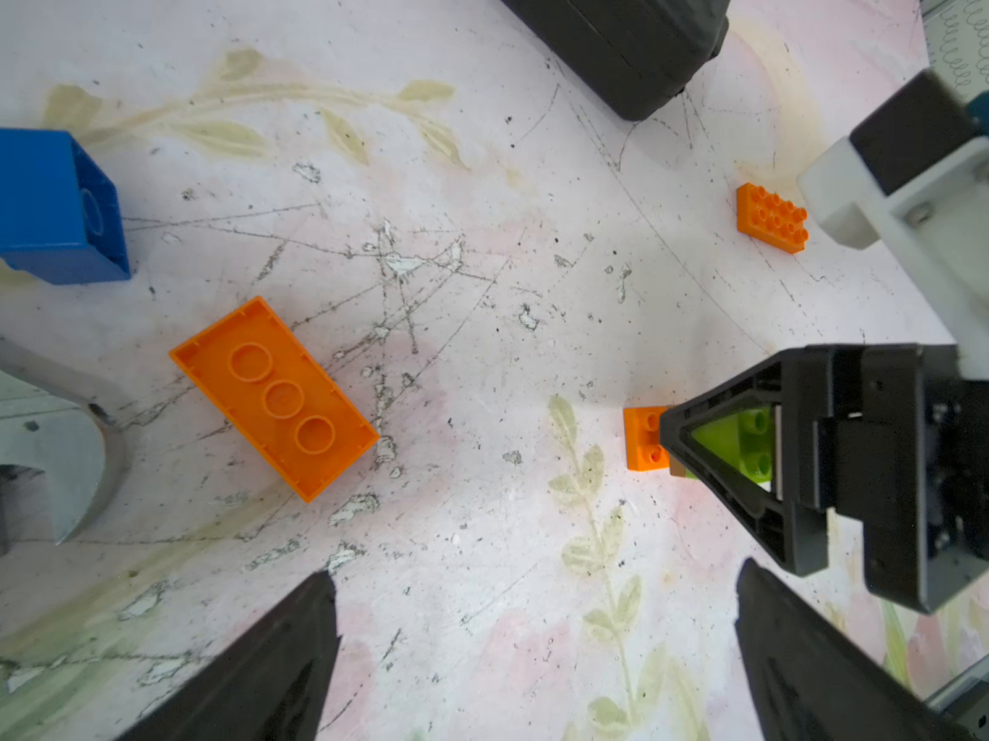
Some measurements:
What would you say the width of the studded orange brick @ 774,217 is?
Answer:
Approx. 3.3cm.
I need to know which of the upturned orange brick @ 275,397 and the studded orange brick @ 774,217 is farther from the camera.
Answer:
The studded orange brick.
